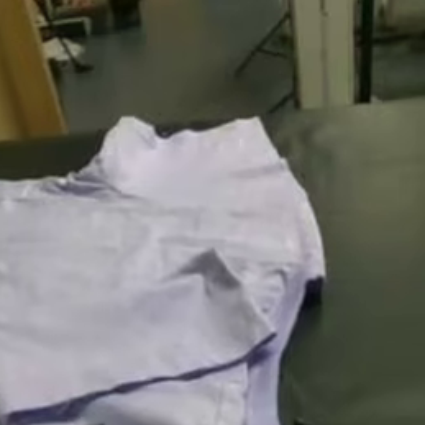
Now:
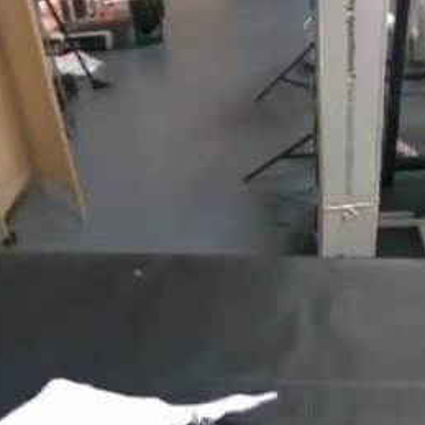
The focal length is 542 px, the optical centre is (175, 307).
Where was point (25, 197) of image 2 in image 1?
hidden
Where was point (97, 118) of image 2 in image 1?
[83, 97]
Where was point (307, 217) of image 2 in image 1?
hidden
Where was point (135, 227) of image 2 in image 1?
hidden
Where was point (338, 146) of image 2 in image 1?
[316, 81]
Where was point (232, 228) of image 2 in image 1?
hidden
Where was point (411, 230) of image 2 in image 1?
hidden
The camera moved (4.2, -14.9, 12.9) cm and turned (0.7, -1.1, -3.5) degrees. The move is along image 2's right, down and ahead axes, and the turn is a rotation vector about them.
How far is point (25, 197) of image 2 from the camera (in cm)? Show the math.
Same point in image 1: hidden, so can't triangulate
Depth by eye ~ 252.9 cm
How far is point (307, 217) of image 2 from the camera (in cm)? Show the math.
Same point in image 1: hidden, so can't triangulate
Depth by eye ~ 200.9 cm
